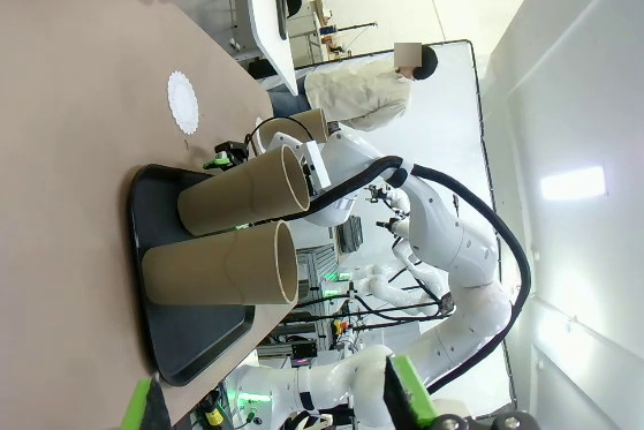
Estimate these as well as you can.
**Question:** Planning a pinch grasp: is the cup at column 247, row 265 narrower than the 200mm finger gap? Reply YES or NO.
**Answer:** YES

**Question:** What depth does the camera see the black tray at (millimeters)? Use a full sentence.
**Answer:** The photo places the black tray at a depth of 508mm.

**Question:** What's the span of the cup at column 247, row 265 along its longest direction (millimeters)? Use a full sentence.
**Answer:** The estimate for the length of the cup at column 247, row 265 is 167mm.

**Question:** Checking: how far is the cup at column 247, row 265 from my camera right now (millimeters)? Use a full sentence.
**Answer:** Measured from the camera, the cup at column 247, row 265 is 383mm away.

